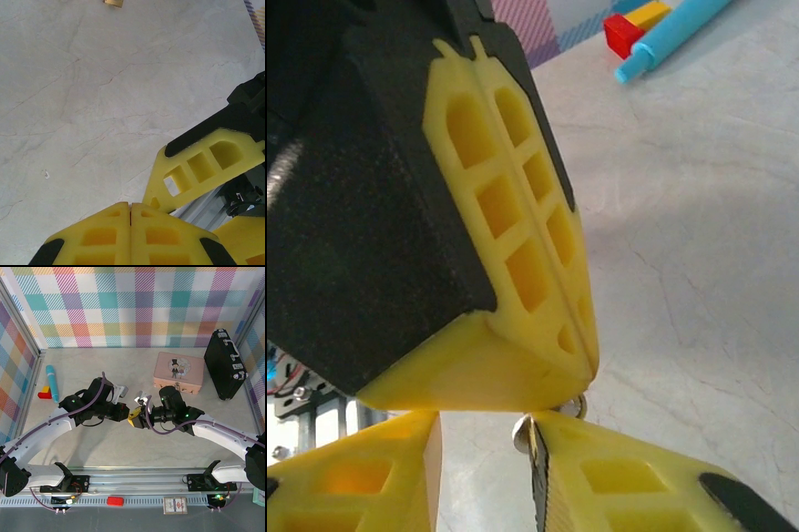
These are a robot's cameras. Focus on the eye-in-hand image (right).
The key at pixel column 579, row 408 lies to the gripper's right.
